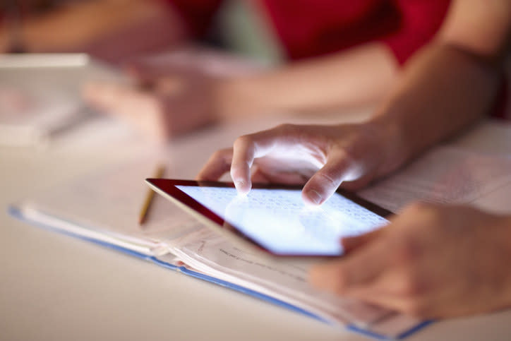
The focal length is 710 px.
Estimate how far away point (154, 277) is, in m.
0.67
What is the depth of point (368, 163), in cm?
73.7
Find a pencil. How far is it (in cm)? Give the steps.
Pixel: (149, 196)
Endpoints: (139, 224), (161, 164)
Apparent span = sqrt((161 - 139)^2 + (224 - 164)^2) = 64 px
Physical span: about 6.9 cm
Depth = focal length * physical span / apparent span = 710 * 6.9 / 64 = 76.5 cm
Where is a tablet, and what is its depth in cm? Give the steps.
Pixel: (274, 214)
Endpoints: (147, 183), (387, 223)
Apparent span = sqrt((387 - 147)^2 + (223 - 183)^2) = 243 px
Physical span: about 21.7 cm
Depth = focal length * physical span / apparent span = 710 * 21.7 / 243 = 63.4 cm
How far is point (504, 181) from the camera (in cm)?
75.1
